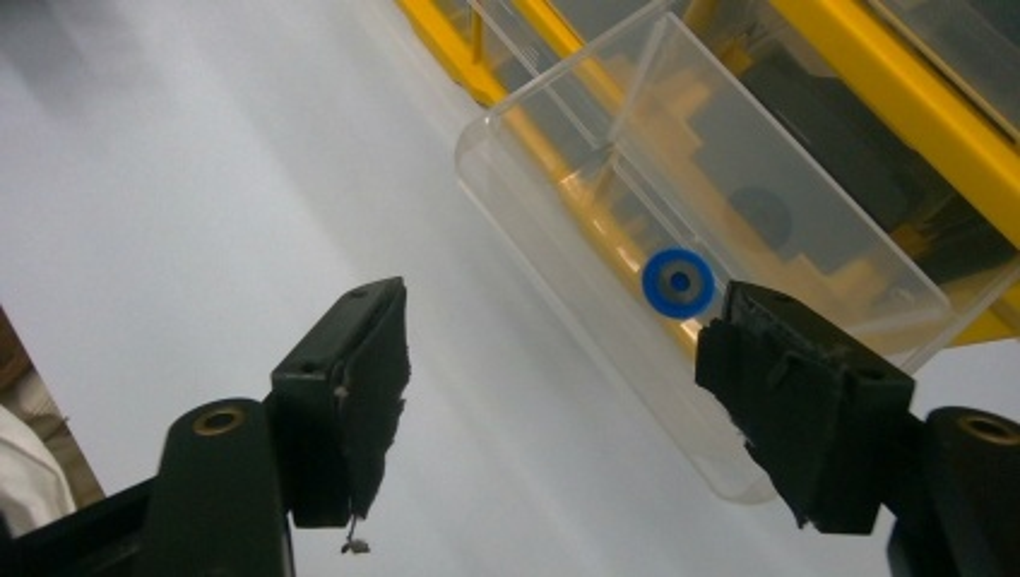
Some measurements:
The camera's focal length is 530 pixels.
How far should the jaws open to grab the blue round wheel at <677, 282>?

2.8cm

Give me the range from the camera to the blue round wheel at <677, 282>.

20.8cm

